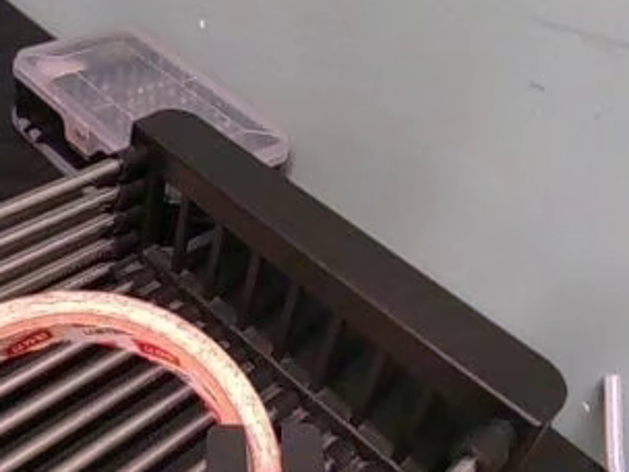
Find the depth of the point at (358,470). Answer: 343 millimetres
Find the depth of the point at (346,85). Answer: 430 millimetres
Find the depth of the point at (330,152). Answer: 455 millimetres
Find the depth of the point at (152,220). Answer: 399 millimetres
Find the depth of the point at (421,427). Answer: 325 millimetres
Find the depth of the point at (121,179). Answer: 372 millimetres
